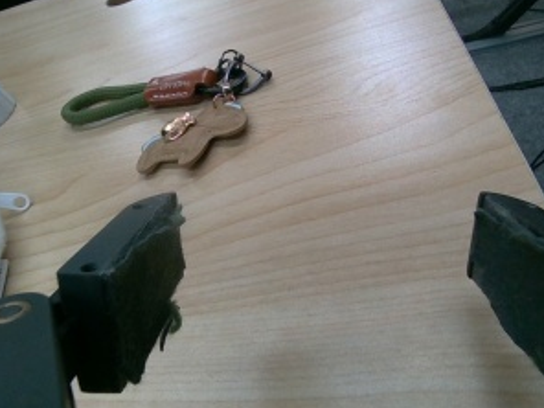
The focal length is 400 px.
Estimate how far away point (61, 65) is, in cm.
31.5
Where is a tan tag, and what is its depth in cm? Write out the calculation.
Pixel: (219, 122)
Opposite edges: (138, 171), (238, 105)
Apparent span = √((238 - 138)² + (171 - 105)²) = 120 px
True span ≈ 5.8 cm
Depth = focal length × true span / apparent span = 400 × 5.8 / 120 = 19.3 cm
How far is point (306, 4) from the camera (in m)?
0.26
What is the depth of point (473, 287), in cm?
11.6
